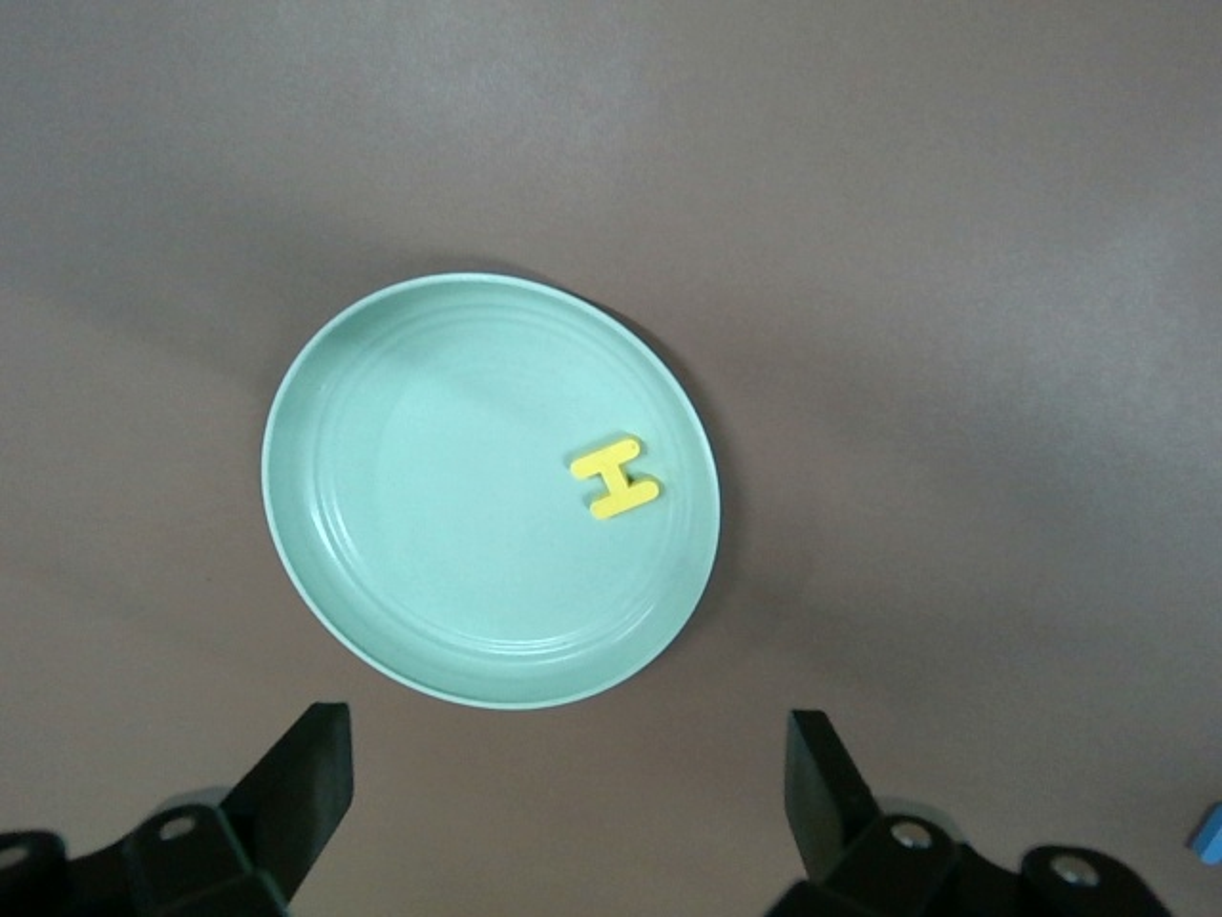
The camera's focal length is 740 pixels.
Question: Tell me the width of the green plate in the real world.
Answer: About 20cm across.

Question: Camera-to-green plate range?
Answer: Somewhere near 35cm.

